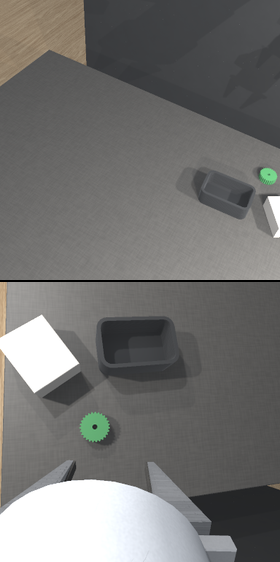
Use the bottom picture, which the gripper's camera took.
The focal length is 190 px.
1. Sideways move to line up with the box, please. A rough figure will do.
5 inches left
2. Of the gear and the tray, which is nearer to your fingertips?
the gear
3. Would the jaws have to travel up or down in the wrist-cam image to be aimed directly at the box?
up
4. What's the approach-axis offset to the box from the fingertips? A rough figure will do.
around 7 inches
